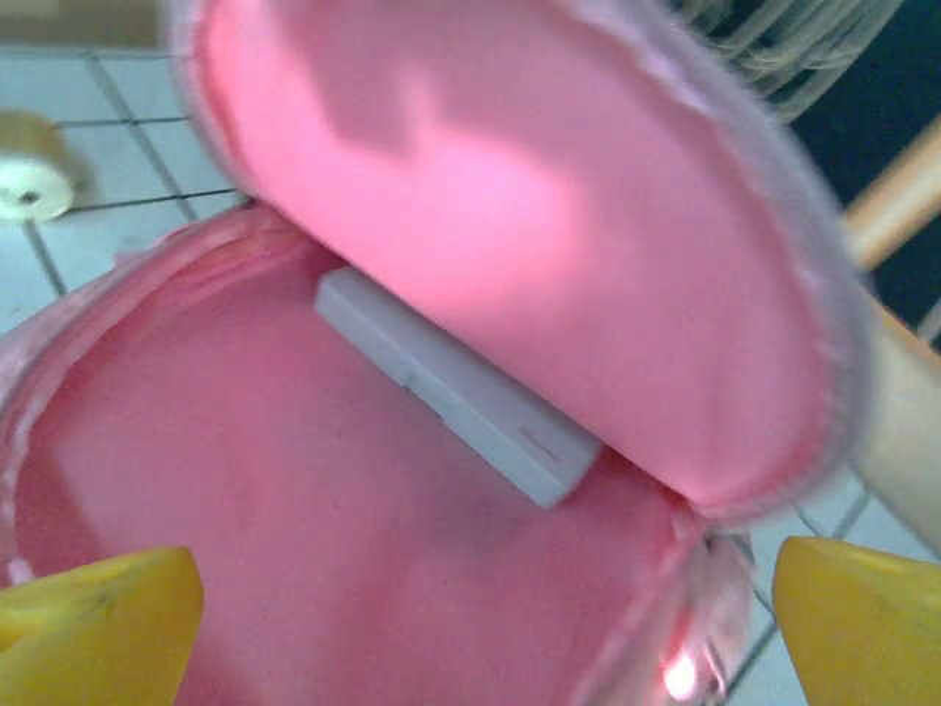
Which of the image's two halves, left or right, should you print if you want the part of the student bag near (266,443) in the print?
Left.
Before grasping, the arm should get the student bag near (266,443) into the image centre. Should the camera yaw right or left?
Left.
